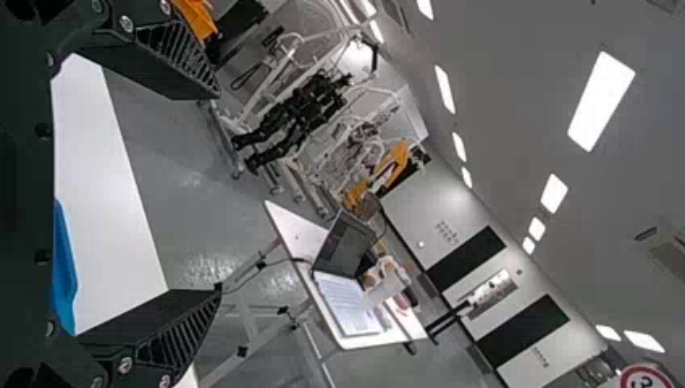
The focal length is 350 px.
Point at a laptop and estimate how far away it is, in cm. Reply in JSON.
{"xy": [351, 238], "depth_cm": 133.3}
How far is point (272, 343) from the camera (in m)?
1.999
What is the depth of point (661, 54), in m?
2.039
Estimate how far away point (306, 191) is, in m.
4.801
